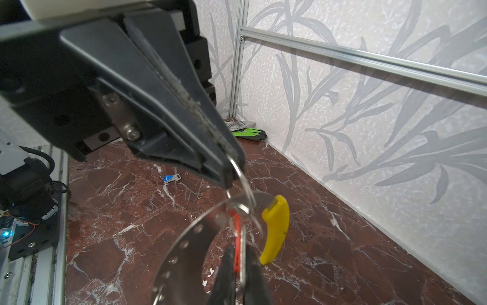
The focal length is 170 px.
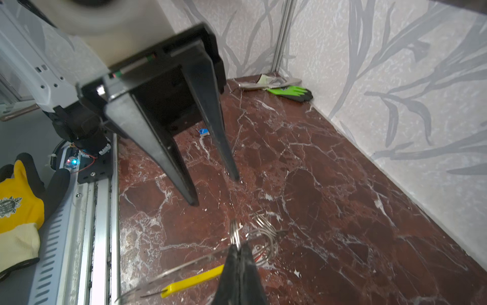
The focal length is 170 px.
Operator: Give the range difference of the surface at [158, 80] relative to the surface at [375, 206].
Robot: approx. -0.329 meters
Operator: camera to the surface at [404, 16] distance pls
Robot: approx. 0.428 meters
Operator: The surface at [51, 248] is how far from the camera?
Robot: approx. 0.326 meters
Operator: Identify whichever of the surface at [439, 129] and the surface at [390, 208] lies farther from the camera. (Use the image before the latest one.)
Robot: the surface at [390, 208]
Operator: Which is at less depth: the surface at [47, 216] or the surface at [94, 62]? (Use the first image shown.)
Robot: the surface at [94, 62]
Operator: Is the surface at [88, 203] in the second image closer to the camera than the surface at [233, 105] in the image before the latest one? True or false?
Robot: true
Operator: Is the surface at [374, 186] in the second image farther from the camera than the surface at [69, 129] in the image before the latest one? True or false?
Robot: true
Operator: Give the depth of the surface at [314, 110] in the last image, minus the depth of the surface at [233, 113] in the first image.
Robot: -0.318 meters
